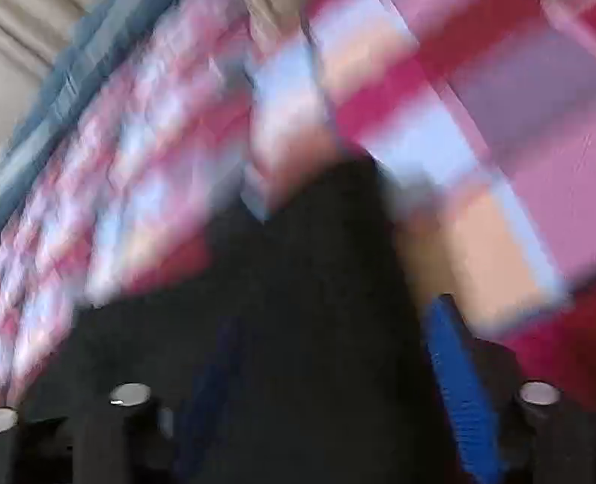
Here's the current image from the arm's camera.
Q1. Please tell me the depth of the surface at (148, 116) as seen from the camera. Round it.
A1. 23 in

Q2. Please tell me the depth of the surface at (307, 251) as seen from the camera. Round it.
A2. 8 in

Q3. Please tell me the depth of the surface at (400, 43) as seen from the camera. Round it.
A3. 10 in

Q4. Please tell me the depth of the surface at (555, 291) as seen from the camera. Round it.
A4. 5 in

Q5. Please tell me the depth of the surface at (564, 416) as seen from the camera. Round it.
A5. 3 in

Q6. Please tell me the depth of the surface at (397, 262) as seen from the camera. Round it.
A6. 7 in

